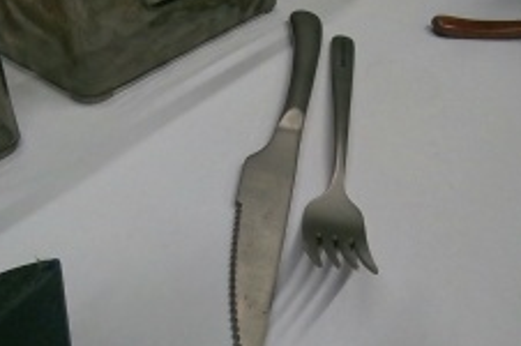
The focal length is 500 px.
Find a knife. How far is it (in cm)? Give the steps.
Location: (266, 185)
Edge pixels: (239, 193), (289, 202)
Size in pixels = √((289 - 239)² + (202 - 193)²) = 51 px
Real size ≈ 1.9 cm
Depth = focal length · real size / size in pixels = 500 · 1.9 / 51 = 18.6 cm
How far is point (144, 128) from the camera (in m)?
0.211
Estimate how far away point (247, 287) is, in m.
0.162
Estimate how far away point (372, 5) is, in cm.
31.9
